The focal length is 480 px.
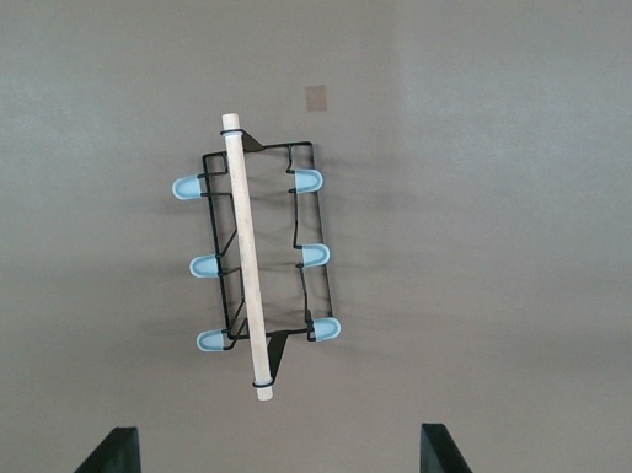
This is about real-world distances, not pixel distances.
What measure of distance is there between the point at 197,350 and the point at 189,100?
12.10 inches

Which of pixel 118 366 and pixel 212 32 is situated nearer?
pixel 212 32

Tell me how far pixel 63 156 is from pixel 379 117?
38.2cm

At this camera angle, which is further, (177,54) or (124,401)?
(124,401)

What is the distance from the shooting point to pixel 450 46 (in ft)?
1.82

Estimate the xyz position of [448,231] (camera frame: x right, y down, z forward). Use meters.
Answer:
(0.159, -0.006, 0.577)

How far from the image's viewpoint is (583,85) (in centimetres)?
55.8

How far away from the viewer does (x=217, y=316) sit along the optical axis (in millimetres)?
592

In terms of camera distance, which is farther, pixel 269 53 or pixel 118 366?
pixel 118 366

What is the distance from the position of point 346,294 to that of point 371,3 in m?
0.34

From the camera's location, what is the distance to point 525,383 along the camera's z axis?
59.5 cm

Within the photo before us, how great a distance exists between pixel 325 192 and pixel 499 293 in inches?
9.74

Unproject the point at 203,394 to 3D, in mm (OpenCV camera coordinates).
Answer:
(-145, 204, 603)

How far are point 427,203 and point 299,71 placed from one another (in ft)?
0.71

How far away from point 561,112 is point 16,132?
0.65 m

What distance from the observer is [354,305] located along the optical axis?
588 mm

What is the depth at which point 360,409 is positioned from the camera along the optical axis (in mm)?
601

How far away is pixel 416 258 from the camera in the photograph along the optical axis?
0.58 meters

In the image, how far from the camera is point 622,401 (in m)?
0.59

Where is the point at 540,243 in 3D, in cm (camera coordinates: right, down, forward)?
(27.2, 0.9, 57.7)

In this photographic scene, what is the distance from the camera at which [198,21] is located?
55.6 centimetres
